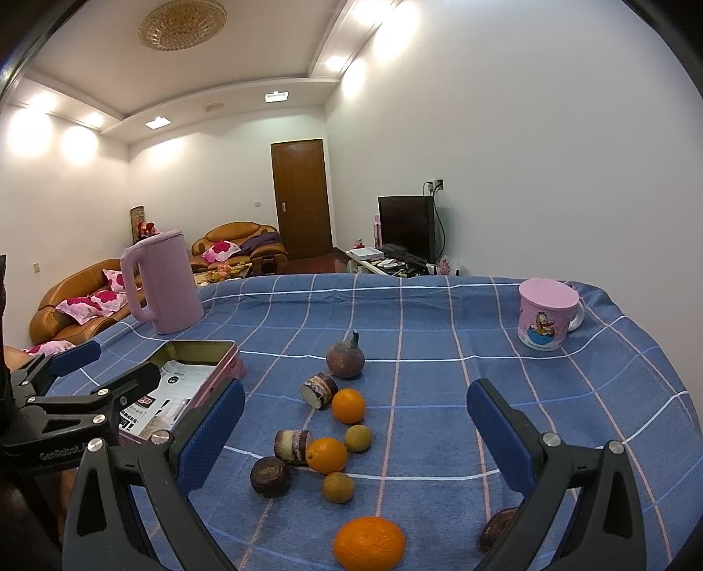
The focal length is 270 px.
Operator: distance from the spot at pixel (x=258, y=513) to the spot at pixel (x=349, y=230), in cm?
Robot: They're about 382.7 cm apart.
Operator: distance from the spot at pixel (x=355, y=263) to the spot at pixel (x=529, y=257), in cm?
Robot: They're about 170.0 cm apart.
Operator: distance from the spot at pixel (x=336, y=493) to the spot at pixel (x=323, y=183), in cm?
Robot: They're about 469.1 cm apart.
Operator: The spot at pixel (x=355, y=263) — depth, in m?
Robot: Estimated at 2.541 m.
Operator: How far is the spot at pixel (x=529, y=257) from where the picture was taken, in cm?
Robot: 104.8 cm from the camera.
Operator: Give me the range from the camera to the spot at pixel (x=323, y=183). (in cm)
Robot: That's 429.2 cm.
